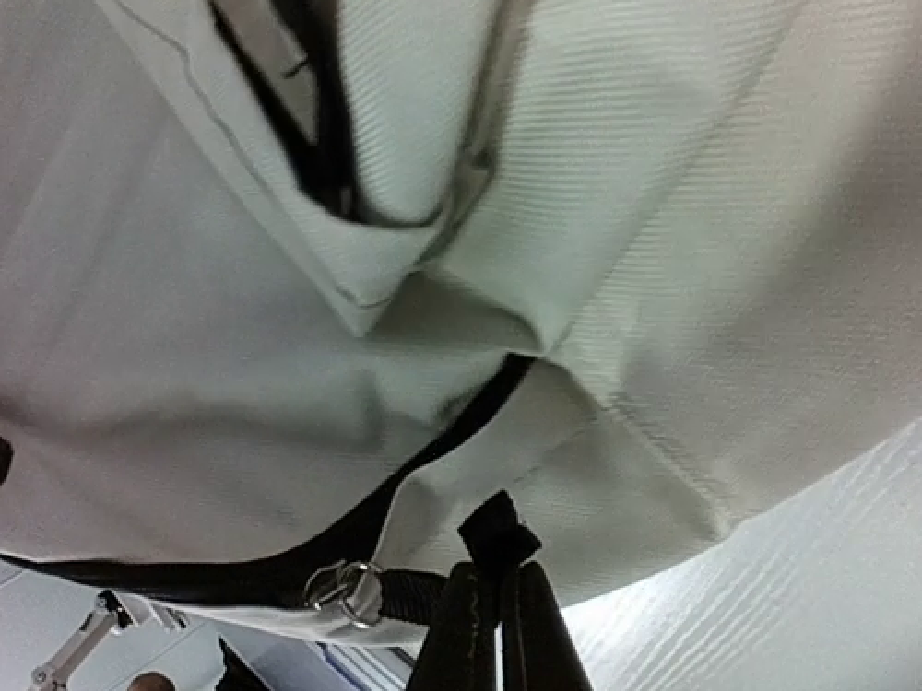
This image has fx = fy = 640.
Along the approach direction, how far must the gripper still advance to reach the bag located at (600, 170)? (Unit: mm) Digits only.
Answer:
36
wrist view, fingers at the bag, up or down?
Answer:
up
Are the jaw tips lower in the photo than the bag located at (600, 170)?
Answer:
yes
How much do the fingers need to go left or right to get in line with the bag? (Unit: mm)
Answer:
right 12
